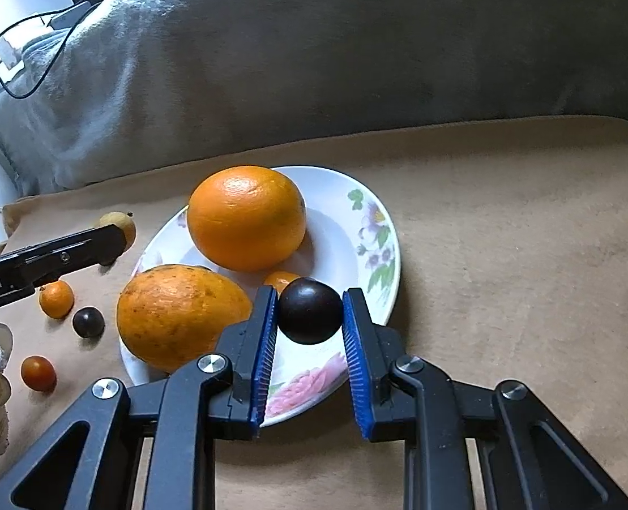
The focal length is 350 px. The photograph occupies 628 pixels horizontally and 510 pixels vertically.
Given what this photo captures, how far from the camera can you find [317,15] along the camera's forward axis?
0.190m

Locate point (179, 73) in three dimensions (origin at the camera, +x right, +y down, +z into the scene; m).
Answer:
(-0.105, -0.138, 0.230)

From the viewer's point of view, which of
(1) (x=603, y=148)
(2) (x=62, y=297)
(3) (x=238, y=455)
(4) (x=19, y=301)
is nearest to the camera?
(3) (x=238, y=455)

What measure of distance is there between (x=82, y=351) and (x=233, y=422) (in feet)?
0.788

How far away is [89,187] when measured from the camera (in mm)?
369

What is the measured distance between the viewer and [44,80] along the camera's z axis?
0.252 m

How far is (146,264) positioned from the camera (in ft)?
0.753

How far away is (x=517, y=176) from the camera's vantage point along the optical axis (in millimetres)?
202

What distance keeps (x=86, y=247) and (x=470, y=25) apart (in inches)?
10.53

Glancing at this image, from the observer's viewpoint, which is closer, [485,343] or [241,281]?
[485,343]

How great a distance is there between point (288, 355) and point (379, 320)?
57mm

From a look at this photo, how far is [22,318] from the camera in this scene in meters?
0.284

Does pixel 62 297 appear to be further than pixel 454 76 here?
Yes

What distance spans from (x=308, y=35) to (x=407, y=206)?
0.440 feet

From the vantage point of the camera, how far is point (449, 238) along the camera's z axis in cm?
19.7

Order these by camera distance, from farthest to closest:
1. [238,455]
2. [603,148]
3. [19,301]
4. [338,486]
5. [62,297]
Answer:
[19,301], [62,297], [603,148], [238,455], [338,486]

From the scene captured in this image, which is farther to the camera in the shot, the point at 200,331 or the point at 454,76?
the point at 454,76

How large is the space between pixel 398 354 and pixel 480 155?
0.614 feet

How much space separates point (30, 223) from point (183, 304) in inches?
18.43

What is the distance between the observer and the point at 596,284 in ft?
0.479

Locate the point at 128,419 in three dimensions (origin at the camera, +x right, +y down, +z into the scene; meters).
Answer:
(-0.042, 0.040, 0.067)

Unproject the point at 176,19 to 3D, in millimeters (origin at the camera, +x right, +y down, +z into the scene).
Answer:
(-100, -167, 195)

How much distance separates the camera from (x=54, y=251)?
139 millimetres
